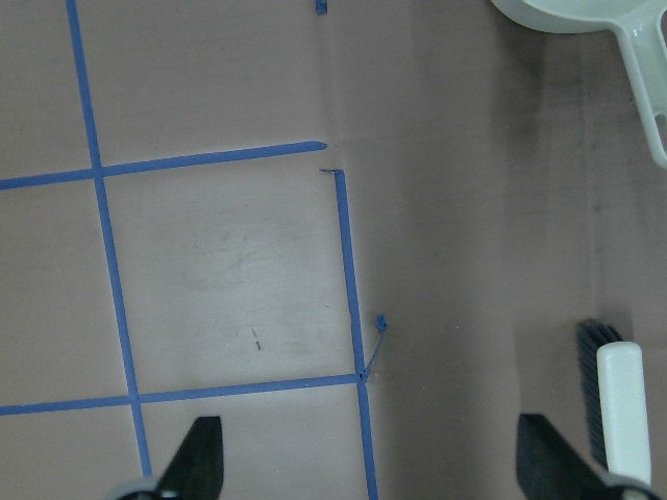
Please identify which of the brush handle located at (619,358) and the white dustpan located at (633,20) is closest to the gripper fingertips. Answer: My pick is the brush handle.
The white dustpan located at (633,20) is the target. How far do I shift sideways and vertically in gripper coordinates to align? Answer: Move the gripper 23.9 cm to the right and 22.6 cm up.
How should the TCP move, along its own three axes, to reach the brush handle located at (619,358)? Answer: Using the gripper's own axes, the move from the fingertips to the brush handle located at (619,358) is 23.8 cm to the right, 6.8 cm down and 26.5 cm forward.
